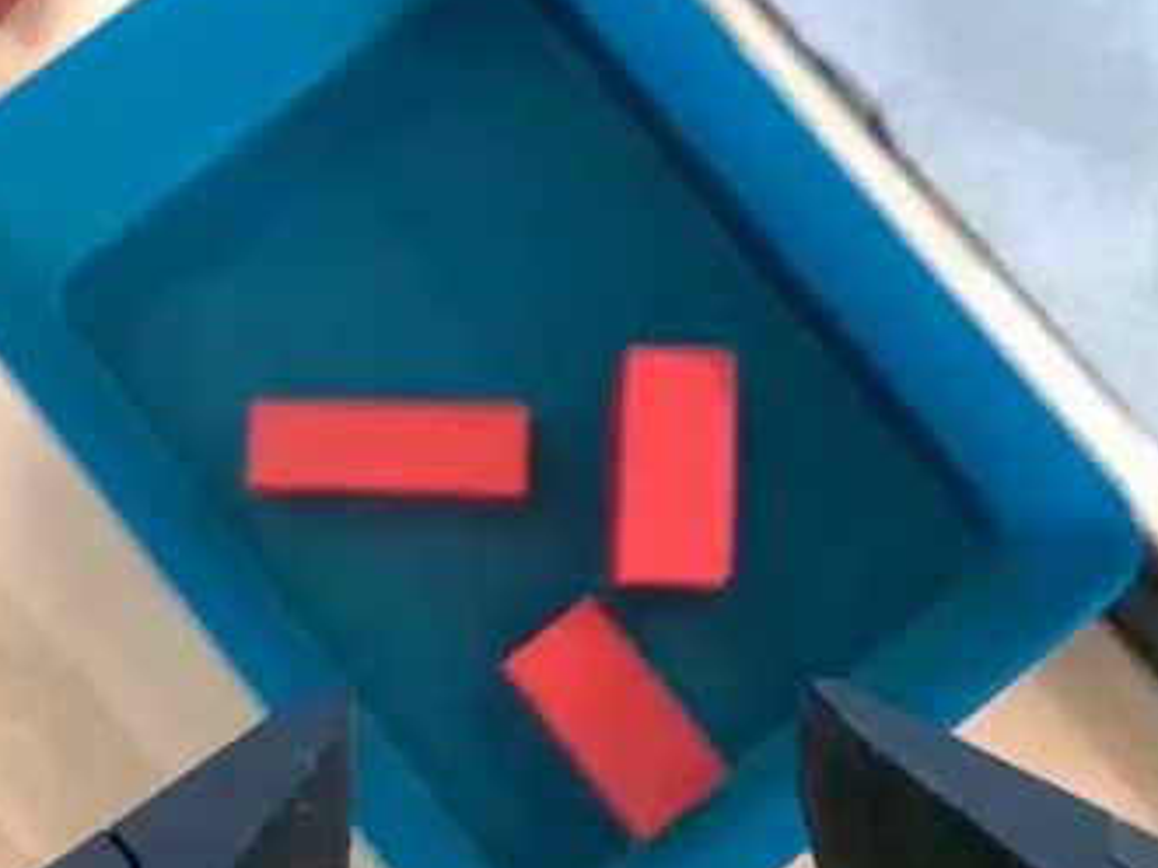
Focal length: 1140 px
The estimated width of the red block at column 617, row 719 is 3 centimetres.
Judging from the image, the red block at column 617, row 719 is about 6 centimetres long.
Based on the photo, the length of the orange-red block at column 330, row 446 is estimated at 8 centimetres.
